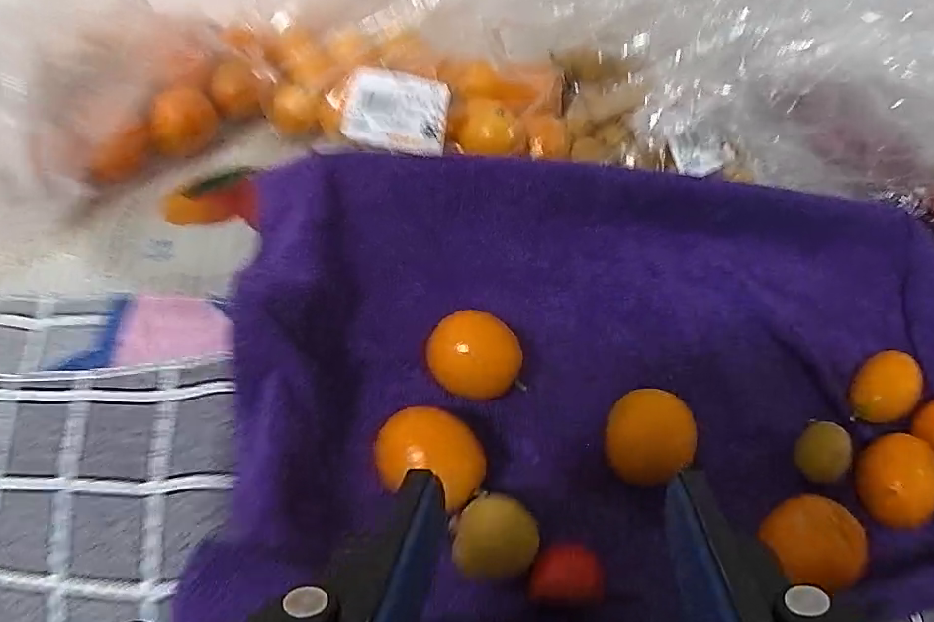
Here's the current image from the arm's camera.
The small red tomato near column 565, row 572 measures 23 millimeters across.
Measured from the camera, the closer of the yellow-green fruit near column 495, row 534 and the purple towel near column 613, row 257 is the yellow-green fruit.
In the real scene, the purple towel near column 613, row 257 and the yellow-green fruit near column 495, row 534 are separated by 151 millimeters, point to point.
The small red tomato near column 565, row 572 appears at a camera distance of 177 millimeters.
